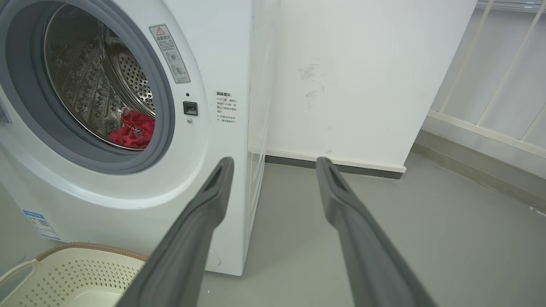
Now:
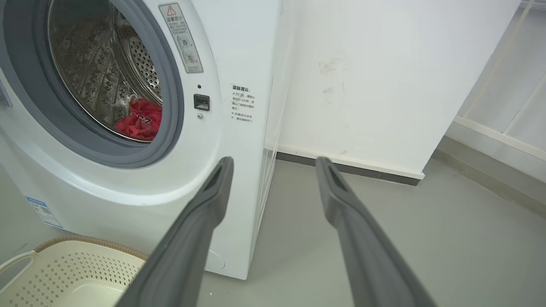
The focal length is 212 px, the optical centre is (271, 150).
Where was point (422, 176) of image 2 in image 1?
[404, 170]
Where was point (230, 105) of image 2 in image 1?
[215, 109]
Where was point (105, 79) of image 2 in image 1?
[96, 94]
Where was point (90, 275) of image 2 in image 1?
[90, 282]
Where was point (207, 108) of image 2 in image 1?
[195, 113]
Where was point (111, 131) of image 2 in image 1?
[105, 141]
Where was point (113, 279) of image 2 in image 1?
[113, 285]
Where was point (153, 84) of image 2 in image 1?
[143, 97]
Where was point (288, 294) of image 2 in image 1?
[282, 287]
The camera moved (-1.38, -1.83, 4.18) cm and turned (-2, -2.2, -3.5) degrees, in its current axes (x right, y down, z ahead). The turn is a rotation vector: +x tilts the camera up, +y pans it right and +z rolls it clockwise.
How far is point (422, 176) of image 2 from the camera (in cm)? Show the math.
In image 1: (404, 170)
Lens distortion: small
With the camera's turn undone = (404, 170) rotated by (2, 2.2, 3.5) degrees = (414, 171)
Disparity in x = 414 - 422 = -8 px, too small to triangulate
Depth by eye ≈ 94.0 cm
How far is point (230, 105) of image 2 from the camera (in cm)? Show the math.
In image 1: (215, 109)
Lens distortion: small
With the camera's turn undone = (215, 109) rotated by (2, 2.2, 3.5) degrees = (226, 99)
Disparity in y = 99 - 105 = -6 px, too small to triangulate
Depth by eye ≈ 27.7 cm
